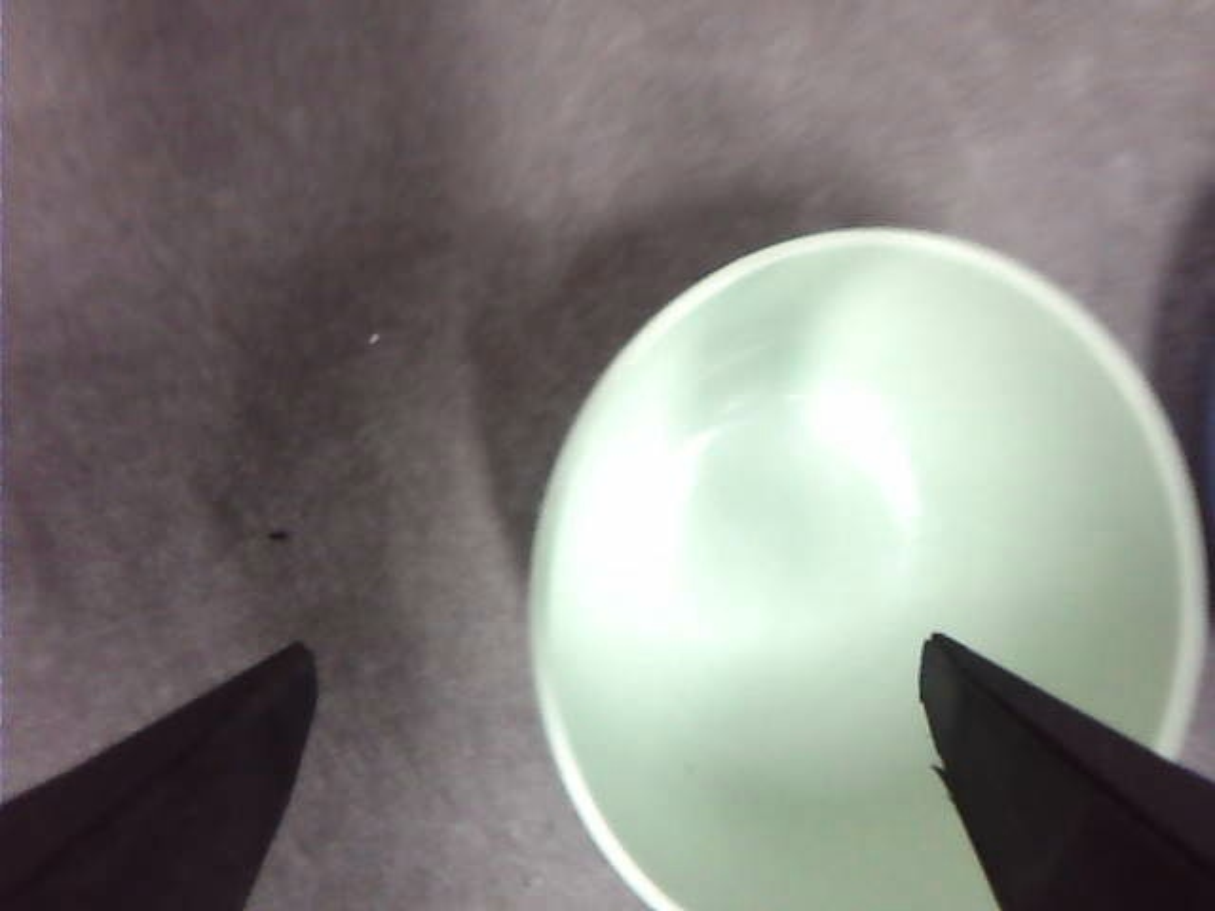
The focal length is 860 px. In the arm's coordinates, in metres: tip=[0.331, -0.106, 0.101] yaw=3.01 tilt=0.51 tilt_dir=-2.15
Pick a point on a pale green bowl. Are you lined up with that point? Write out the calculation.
Pale green bowl: pixel (870, 441)
Going straight down, the gripper lands at: (575, 631)
Error right in the image ≈ 0.080 m
Error up in the image ≈ 0.042 m
Image right, in the arm's axes = (cos(yaw), sin(yaw)) = (cos(3.01), sin(3.01)) = (-0.991, 0.131)
Image up, in the arm's axes = (-sin(yaw), cos(yaw)) = (-0.131, -0.991)
Move = error right * image right + error up * image up = 0.080 * (-0.991, 0.131) + 0.042 * (-0.131, -0.991) = (-0.085, -0.031) m
Goal = tip + move = (0.331, -0.106) + (-0.085, -0.031) = (0.246, -0.137) m
Length of the move = sqrt((-0.085)^2 + (-0.031)^2) = 0.090 m
Lined up (within 0.02 m)? 0.090 >= 0.02, so no
